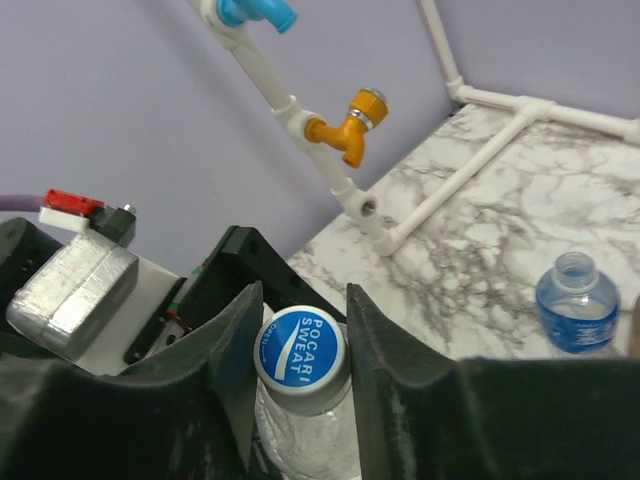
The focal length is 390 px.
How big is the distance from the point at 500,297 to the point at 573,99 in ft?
1.188

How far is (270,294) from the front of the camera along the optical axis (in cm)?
22.4

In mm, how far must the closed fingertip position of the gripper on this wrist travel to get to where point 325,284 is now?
567

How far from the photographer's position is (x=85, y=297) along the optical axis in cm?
14.2

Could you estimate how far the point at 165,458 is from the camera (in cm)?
6.1

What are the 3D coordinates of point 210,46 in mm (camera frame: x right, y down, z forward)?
(-170, -296, 587)

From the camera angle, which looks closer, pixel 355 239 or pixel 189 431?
pixel 189 431

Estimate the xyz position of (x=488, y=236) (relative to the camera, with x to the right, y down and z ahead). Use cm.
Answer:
(25.5, -1.0, 60.2)

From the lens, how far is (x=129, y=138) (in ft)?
1.943

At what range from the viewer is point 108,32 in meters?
0.522

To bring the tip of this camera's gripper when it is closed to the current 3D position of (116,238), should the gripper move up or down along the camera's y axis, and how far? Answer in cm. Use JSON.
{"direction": "up", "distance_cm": 2.1}

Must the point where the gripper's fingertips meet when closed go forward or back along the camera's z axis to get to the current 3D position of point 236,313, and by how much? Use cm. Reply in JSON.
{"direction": "back", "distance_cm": 3.8}

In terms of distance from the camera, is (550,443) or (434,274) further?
(434,274)

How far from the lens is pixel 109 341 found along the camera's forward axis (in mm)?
174

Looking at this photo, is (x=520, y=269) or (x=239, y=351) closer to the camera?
(x=239, y=351)

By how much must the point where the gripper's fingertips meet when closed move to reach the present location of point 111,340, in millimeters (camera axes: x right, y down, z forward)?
(-89, 24, 26)

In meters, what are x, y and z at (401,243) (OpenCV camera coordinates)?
(0.134, 0.001, 0.670)

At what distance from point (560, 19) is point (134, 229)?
25.48 inches

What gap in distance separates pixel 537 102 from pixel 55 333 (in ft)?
2.510

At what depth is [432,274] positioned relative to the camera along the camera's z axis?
2.010ft

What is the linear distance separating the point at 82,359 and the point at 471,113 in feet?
2.651

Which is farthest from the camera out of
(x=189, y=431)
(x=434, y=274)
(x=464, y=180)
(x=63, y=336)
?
(x=464, y=180)

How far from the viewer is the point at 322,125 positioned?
0.440 m

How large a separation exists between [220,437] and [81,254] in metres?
0.103

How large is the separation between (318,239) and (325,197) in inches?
3.63

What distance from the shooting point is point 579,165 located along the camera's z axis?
1.954ft

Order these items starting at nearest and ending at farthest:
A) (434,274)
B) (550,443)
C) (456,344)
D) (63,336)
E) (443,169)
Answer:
(550,443)
(63,336)
(456,344)
(434,274)
(443,169)
